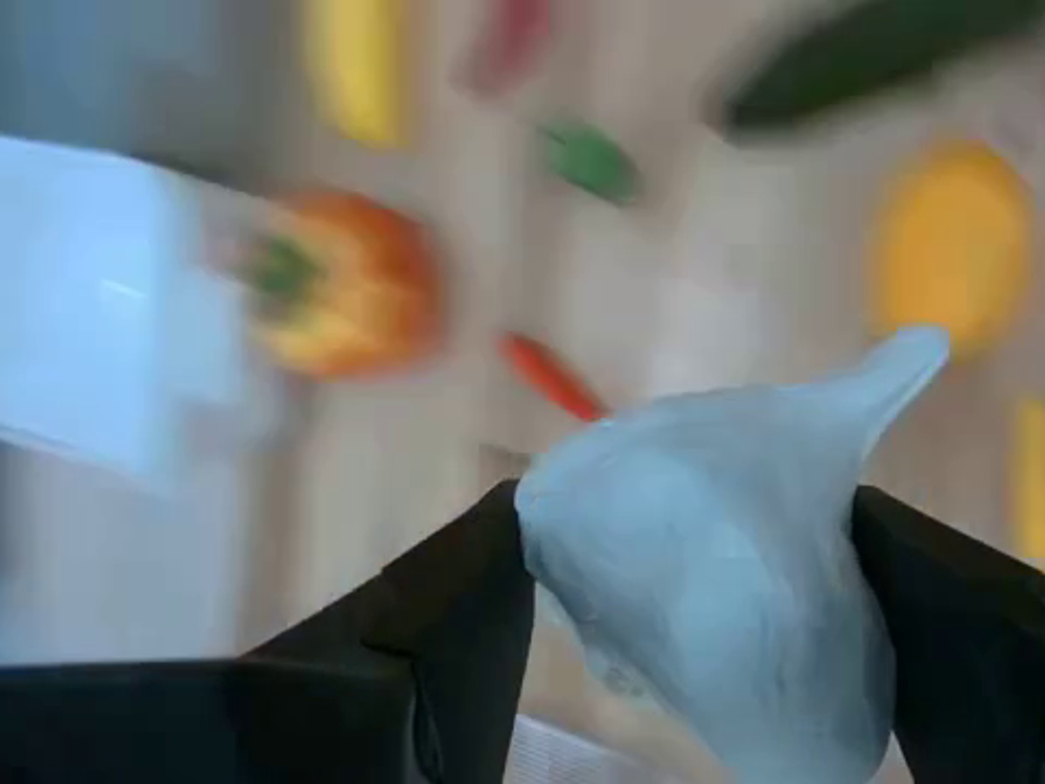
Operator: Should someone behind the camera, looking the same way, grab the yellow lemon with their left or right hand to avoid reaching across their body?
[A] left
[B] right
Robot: B
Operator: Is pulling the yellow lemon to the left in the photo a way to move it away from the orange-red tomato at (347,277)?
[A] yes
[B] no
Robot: B
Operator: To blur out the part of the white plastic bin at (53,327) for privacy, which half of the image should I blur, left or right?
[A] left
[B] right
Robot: A
